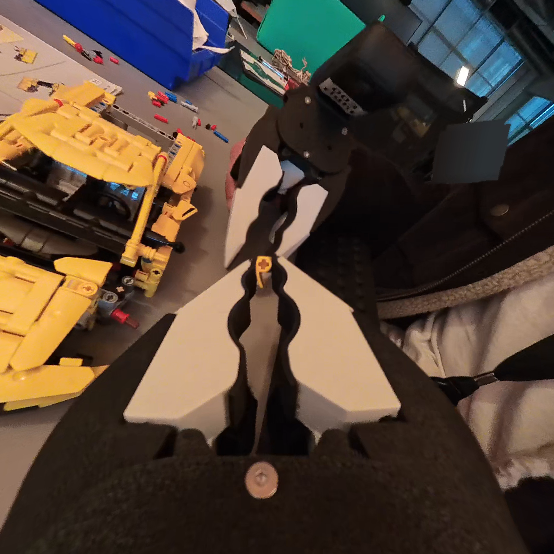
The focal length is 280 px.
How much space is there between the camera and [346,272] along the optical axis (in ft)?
1.063

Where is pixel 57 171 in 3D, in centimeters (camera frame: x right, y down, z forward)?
(-14.6, -7.0, 18.4)

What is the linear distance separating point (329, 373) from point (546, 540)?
0.227 meters

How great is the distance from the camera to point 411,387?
0.233 ft

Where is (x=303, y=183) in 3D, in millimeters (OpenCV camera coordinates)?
(25, -88, 269)

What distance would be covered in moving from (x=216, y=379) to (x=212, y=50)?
1.958ft

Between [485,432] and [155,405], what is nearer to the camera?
[155,405]

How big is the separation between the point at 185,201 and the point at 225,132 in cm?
28.3

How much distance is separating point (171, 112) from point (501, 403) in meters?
0.498

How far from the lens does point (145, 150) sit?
186 mm

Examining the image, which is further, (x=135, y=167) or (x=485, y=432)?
(x=485, y=432)

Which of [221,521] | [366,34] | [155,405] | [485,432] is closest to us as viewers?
[221,521]

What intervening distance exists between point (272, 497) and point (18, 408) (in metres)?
0.144

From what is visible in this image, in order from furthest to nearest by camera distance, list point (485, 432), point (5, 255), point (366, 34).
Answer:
point (485, 432), point (366, 34), point (5, 255)

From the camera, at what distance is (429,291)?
34.5 cm

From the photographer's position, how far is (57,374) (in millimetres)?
115

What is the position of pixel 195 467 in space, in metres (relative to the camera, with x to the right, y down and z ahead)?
(-0.015, 0.035, 0.050)

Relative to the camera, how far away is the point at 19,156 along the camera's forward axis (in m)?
0.165

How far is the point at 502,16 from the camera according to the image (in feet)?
16.181

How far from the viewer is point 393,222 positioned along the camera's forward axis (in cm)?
38.4

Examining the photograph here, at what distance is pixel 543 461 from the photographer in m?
0.174

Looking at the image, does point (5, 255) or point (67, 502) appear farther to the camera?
point (5, 255)

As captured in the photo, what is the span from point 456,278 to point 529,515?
0.690 ft
